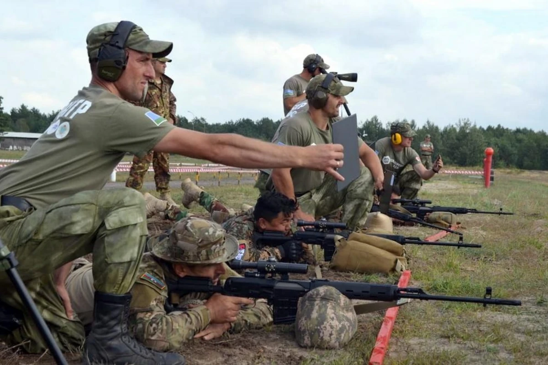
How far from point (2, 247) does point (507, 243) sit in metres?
6.79

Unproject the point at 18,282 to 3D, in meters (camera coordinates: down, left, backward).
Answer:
(0.42, 1.07, -2.68)

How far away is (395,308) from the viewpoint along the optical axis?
4.54 metres

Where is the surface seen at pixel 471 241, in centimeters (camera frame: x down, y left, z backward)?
(77, -258, -836)

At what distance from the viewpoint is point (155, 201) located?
329 inches

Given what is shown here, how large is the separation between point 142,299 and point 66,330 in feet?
1.55

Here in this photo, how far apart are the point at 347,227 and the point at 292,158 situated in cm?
386

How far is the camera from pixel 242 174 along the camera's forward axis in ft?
88.1

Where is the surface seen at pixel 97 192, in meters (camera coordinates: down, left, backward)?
(0.05, 0.92, -3.33)

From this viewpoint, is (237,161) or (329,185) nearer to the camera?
(237,161)

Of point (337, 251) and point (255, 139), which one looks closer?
point (255, 139)

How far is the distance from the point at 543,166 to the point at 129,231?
60.3m

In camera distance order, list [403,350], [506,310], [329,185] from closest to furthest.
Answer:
[403,350]
[506,310]
[329,185]

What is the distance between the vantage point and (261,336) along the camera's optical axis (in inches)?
168

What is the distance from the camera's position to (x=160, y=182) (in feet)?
29.4

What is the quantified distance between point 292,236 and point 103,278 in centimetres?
290

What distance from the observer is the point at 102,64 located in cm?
357

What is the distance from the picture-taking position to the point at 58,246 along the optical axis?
10.8 feet

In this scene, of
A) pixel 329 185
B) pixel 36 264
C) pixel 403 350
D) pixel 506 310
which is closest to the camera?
pixel 36 264

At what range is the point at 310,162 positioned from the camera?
3.42m

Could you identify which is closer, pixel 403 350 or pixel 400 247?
pixel 403 350

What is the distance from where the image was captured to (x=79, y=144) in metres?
3.37

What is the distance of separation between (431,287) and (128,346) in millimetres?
3089
